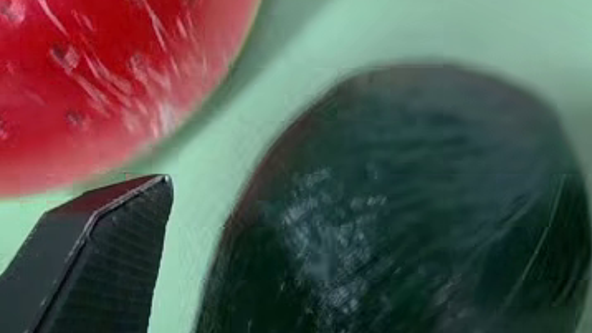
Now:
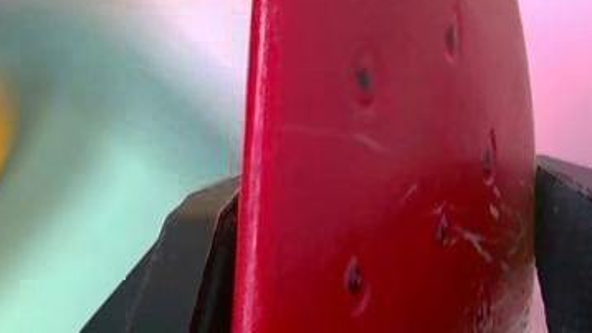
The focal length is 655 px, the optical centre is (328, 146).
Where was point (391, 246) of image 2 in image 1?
moved
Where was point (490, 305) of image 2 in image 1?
on the gripper
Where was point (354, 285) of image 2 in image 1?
moved
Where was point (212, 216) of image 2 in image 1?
on the gripper
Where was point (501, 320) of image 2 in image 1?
on the gripper
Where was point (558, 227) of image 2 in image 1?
on the gripper
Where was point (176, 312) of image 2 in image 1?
on the gripper
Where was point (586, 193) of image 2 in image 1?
on the gripper
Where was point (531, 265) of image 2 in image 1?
on the gripper
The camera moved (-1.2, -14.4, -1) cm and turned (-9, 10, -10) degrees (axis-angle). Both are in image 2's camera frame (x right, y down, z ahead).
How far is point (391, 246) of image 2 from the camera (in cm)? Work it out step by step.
Match in image 1: it moved, so can't triangulate
Estimated depth: about 6.7 cm
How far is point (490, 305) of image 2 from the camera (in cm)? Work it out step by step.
Match in image 1: it moves with the camera, so can't triangulate
Estimated depth: about 8.5 cm
